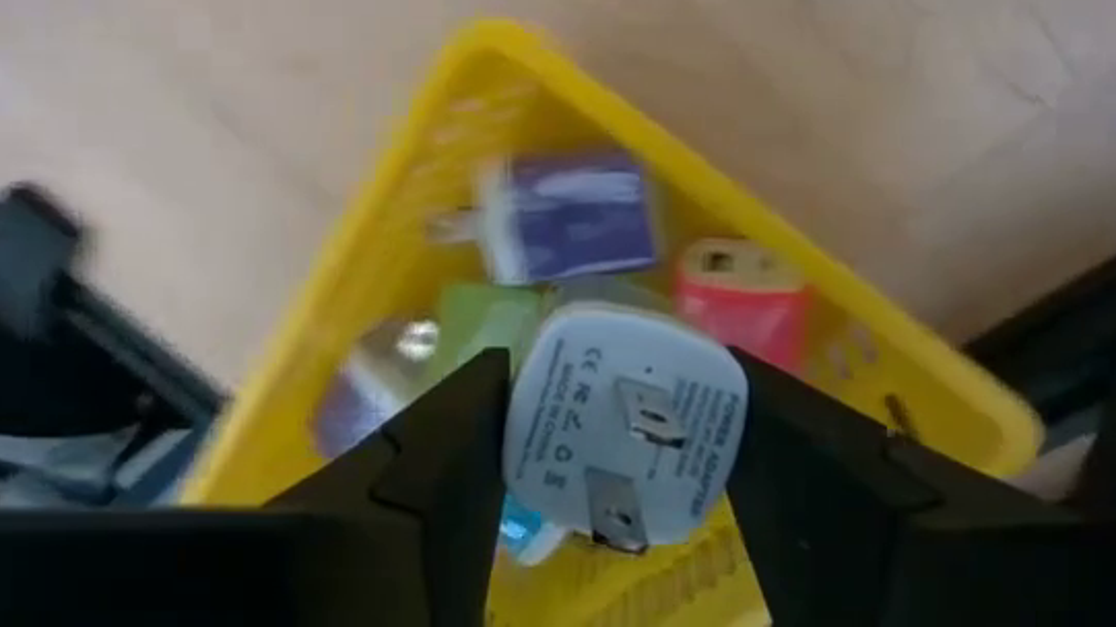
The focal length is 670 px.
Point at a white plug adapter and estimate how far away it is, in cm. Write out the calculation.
Location: (617, 425)
Edges: (513, 385), (734, 466)
Size in pixels = sqrt((734 - 513)**2 + (466 - 385)**2) = 235 px
Actual size ~ 3.1 cm
Depth = focal length * actual size / size in pixels = 670 * 3.1 / 235 = 8.8 cm
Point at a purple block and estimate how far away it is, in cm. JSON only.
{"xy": [572, 213], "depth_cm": 11.2}
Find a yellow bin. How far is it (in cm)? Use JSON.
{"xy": [421, 153], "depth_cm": 11.0}
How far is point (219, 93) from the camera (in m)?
0.172
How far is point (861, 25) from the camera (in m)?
0.132
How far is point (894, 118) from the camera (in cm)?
13.9
